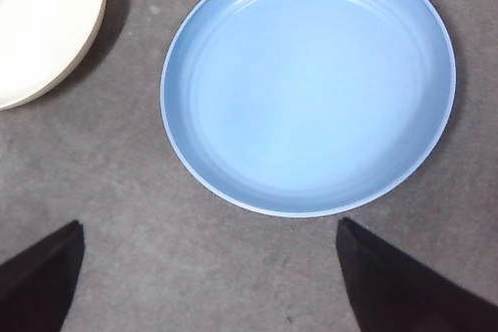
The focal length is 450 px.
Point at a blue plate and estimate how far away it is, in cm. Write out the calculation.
Position in the image: (311, 83)
Edges: (160, 85), (456, 85)
Size in pixels = 456 - 160 = 296 px
Real size ≈ 19.7 cm
Depth = focal length · real size / size in pixels = 450 · 19.7 / 296 = 29.9 cm
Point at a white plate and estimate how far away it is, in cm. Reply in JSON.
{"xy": [11, 12], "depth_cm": 43.5}
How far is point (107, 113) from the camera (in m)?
0.38
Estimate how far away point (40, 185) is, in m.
0.37
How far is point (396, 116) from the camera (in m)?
0.30
